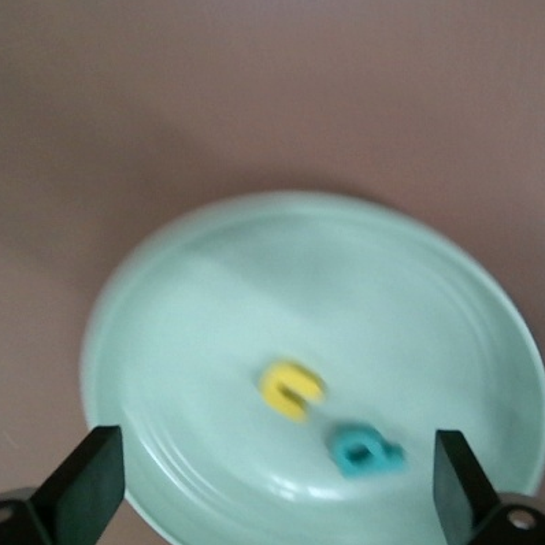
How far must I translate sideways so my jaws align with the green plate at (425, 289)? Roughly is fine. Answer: right by 6 cm
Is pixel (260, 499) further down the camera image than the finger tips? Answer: yes
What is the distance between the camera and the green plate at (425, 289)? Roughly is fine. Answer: 22 cm
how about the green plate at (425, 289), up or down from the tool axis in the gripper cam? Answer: up
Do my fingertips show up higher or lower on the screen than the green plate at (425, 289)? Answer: lower
